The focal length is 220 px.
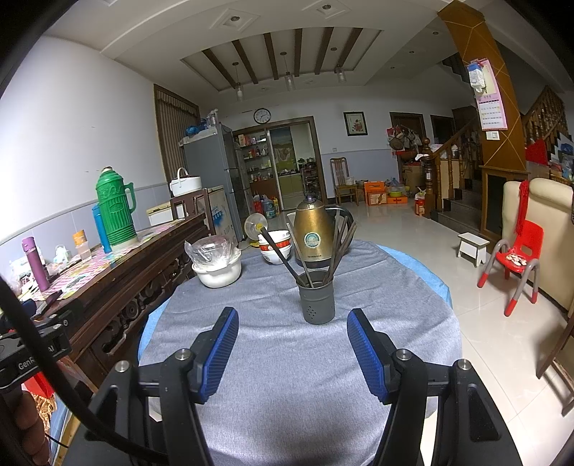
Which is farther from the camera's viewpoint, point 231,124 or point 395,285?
point 231,124

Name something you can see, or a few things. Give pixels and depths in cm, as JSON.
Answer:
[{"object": "white pot", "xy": [217, 272], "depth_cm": 66.3}, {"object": "grey perforated utensil holder", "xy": [316, 300], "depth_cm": 43.6}, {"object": "round table", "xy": [287, 358], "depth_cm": 38.3}, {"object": "brass-coloured kettle", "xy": [313, 234], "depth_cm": 68.1}]

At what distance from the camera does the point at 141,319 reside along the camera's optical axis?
542 mm

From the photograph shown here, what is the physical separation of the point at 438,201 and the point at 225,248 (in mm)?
3075

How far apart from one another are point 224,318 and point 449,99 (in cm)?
632.6

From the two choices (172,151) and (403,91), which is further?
(403,91)

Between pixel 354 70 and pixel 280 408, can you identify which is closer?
pixel 280 408

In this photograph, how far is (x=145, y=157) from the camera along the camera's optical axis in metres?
1.862

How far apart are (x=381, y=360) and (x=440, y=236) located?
2.643 meters

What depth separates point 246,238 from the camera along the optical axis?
3179mm

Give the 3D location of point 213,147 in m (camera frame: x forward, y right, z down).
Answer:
(2.688, -1.081, -1.457)

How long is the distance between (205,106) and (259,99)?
45.77 inches

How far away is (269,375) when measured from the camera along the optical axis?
348 millimetres

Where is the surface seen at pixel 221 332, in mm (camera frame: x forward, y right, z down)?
(90, -31, 36)

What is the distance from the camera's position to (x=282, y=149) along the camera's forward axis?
15.182ft

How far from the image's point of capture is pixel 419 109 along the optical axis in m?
3.652

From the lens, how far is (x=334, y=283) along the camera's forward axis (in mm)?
602

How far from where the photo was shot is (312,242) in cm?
68.5
